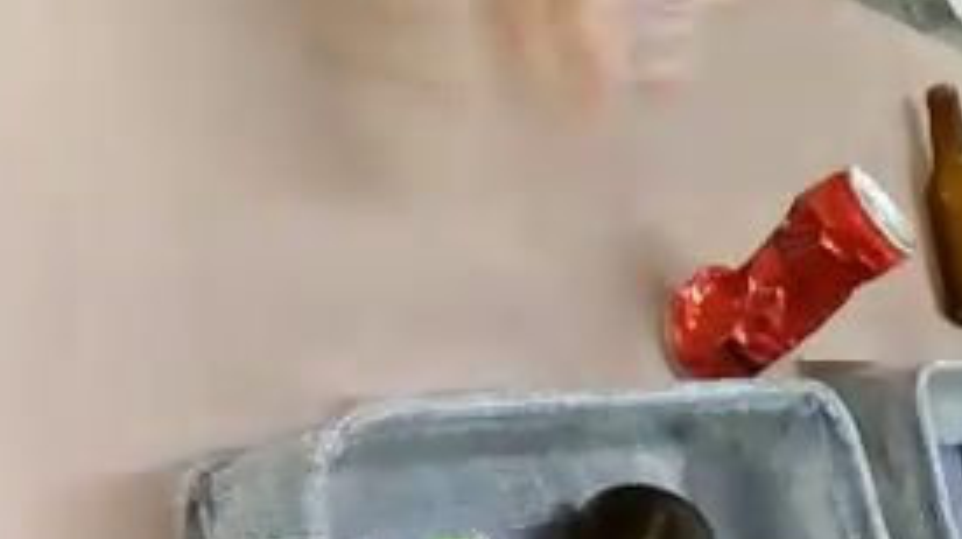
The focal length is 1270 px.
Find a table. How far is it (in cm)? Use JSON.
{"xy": [47, 232], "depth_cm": 36.9}
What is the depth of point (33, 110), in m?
0.379
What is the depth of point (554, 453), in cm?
49.3
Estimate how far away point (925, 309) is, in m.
0.860
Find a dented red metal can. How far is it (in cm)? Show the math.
Position in the image: (785, 281)
Endpoints: (675, 365), (889, 201)
Size in the image = √((889 - 675)² + (365 - 201)²) = 270 px
Physical size ≈ 12.8 cm
Depth = focal length · physical size / size in the image = 1270 · 12.8 / 270 = 60.2 cm
